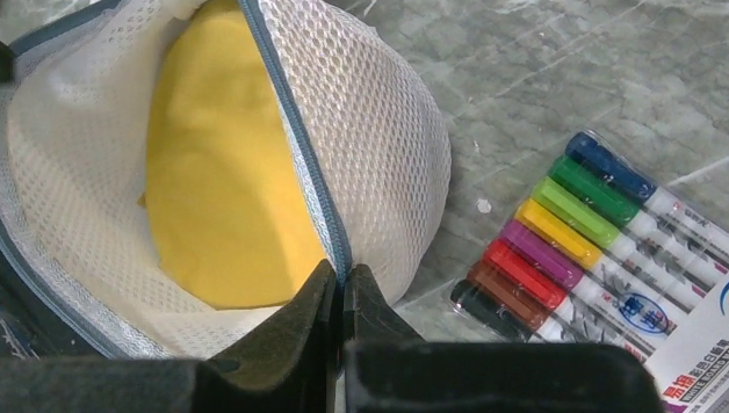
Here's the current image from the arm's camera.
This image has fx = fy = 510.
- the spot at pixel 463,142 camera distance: 0.256 meters
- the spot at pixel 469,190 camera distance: 0.255 meters
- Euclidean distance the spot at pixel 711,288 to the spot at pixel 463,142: 0.125 meters
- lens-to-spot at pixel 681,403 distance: 0.210 meters
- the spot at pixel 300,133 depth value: 0.133 meters
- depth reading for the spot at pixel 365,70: 0.153 meters
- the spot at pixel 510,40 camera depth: 0.249 meters
